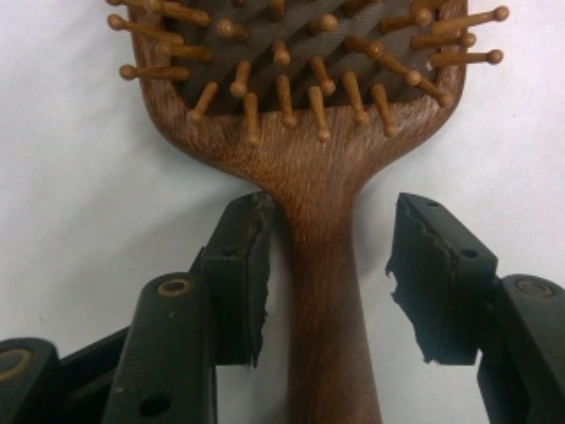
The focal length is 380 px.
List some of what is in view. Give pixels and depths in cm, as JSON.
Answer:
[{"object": "handle", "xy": [325, 292], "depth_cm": 8.7}]

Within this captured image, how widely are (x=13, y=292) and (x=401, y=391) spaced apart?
12.2 centimetres

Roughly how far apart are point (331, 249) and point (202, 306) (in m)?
0.035

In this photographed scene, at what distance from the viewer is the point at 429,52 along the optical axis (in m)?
0.079

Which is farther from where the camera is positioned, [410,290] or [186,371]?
[410,290]

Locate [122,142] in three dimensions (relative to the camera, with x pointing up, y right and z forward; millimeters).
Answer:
(19, -44, 108)

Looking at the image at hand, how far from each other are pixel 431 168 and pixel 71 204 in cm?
10.5

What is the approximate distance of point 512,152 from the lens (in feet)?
0.374

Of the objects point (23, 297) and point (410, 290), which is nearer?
point (410, 290)

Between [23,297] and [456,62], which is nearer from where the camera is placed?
[456,62]

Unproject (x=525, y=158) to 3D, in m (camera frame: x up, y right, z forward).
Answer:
(0.017, 0.075, 0.115)

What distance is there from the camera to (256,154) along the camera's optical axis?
0.084 metres

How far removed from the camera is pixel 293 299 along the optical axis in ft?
0.298

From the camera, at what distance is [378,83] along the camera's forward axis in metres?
0.079

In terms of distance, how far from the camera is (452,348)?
73mm

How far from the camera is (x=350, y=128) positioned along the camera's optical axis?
3.25 inches

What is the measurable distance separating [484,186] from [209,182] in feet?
0.273

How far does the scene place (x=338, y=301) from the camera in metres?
0.088
